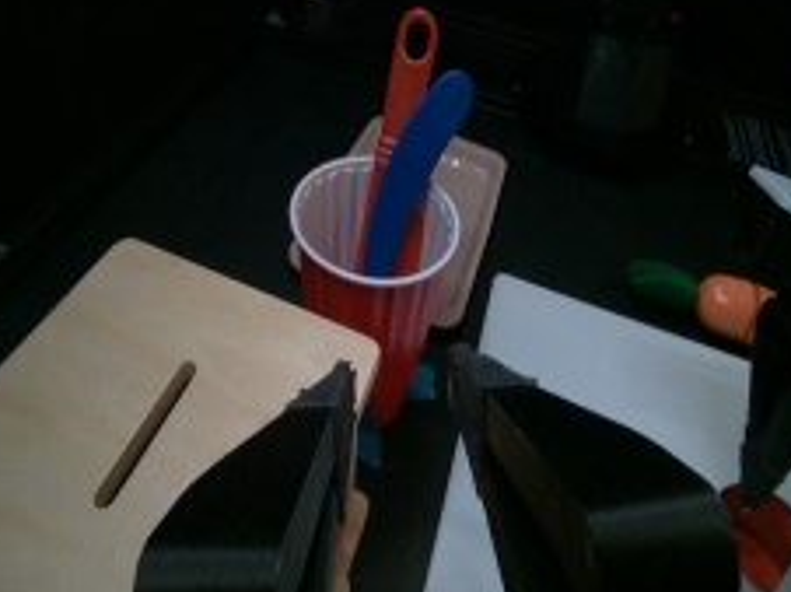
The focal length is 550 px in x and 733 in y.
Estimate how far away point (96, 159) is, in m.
0.488
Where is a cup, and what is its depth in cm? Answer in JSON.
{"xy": [327, 204], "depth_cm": 35.0}
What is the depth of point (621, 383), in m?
0.400
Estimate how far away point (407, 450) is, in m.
0.353
